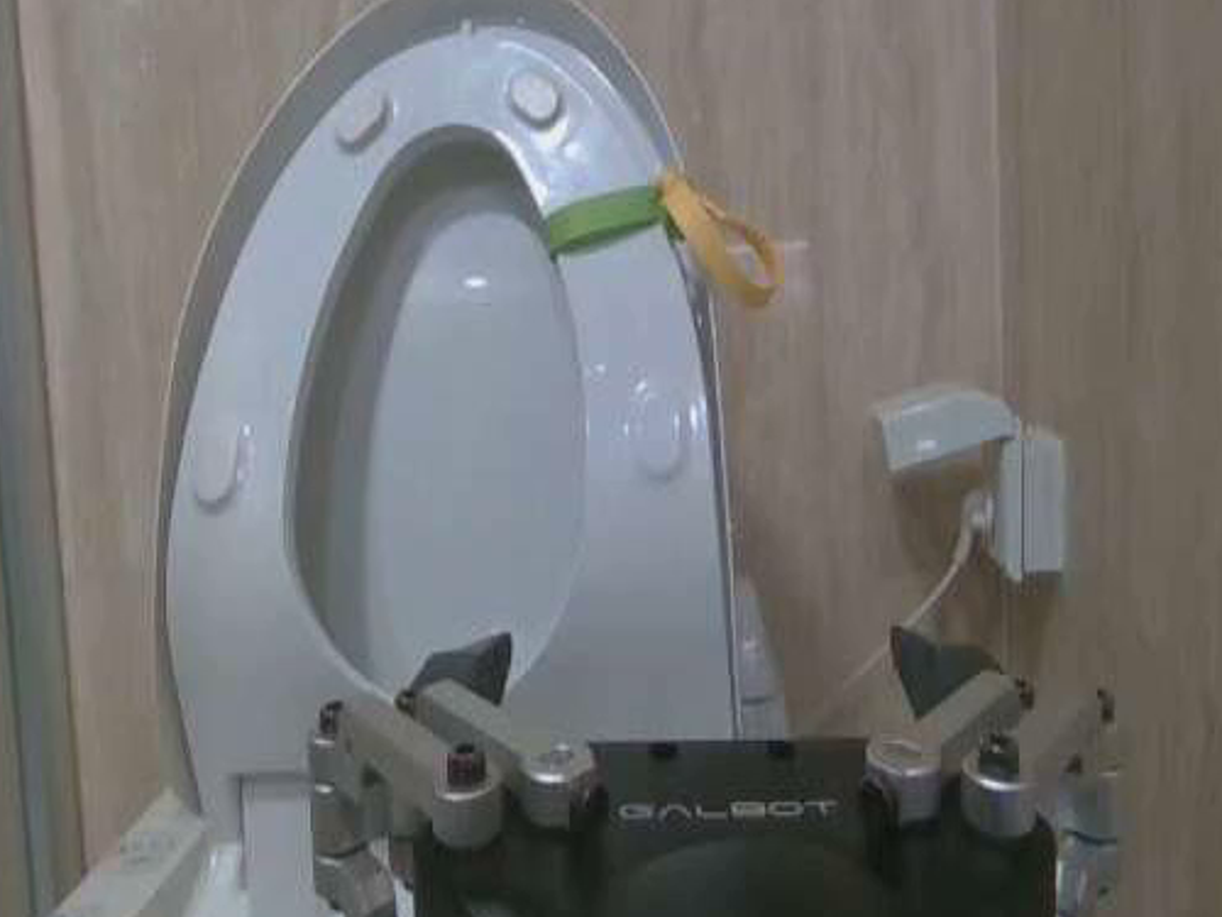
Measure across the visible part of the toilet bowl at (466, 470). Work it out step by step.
True size ≈ 39.2 cm
Opposite edges: (162, 501), (719, 446)
Size in pixels = √((719 - 162)² + (501 - 446)²) = 560 px
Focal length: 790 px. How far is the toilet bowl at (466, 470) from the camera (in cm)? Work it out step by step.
Distance = focal length · true size / size in pixels = 790 · 39.2 / 560 = 55.3 cm
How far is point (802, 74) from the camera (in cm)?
84.2
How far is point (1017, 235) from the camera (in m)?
0.786
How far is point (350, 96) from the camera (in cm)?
59.0
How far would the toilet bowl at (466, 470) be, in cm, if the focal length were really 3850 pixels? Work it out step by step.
Distance = focal length · true size / size in pixels = 3850 · 39.2 / 560 = 269.5 cm
